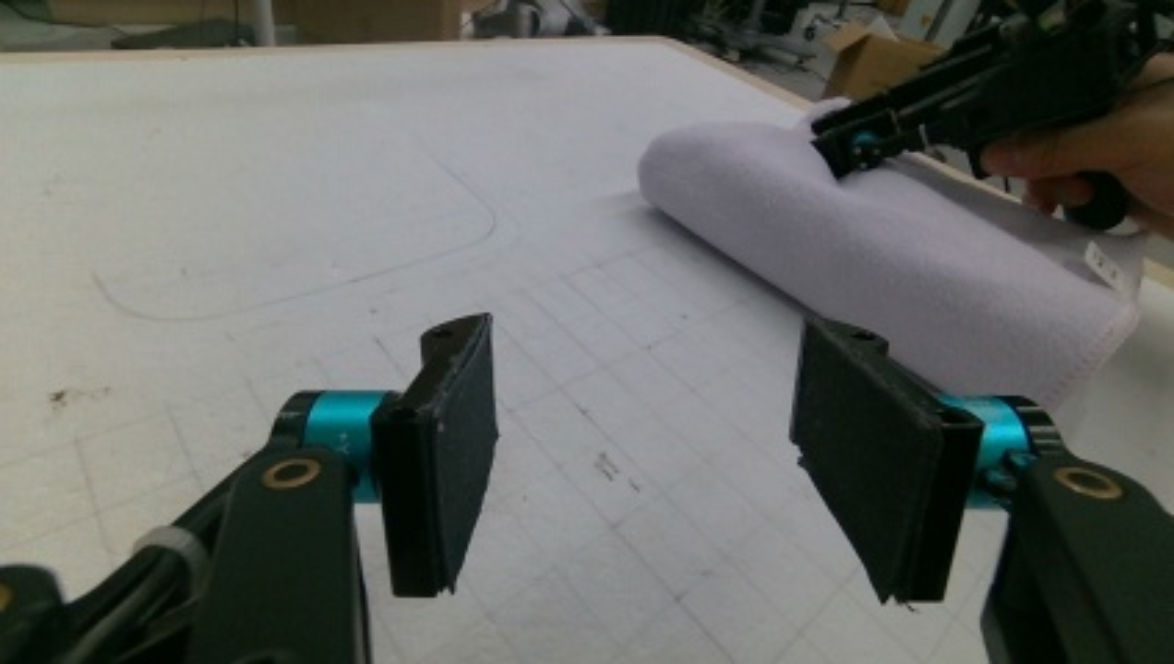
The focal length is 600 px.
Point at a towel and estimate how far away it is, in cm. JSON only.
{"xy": [890, 250], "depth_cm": 22.3}
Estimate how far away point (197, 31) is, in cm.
192.0
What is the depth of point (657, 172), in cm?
27.8
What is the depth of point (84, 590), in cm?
12.0
